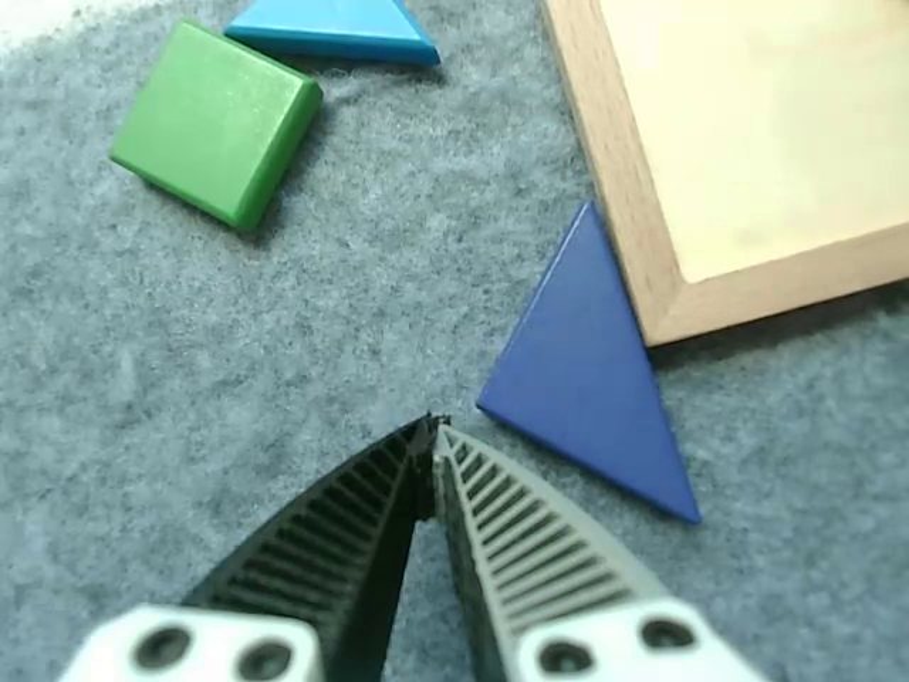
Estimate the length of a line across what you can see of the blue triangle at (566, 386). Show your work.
True span ≈ 3.3 cm
Edges: (486, 412), (648, 360)
Apparent span = sqrt((648 - 486)^2 + (412 - 360)^2) = 170 px
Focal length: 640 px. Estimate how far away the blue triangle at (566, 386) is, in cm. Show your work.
Depth = focal length * true span / apparent span = 640 * 3.3 / 170 = 12.4 cm
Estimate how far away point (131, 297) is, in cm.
14.8
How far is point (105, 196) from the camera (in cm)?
15.1
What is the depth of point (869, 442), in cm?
12.3
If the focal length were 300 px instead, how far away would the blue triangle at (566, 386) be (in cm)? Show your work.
Depth = focal length * true span / apparent span = 300 * 3.3 / 170 = 5.8 cm
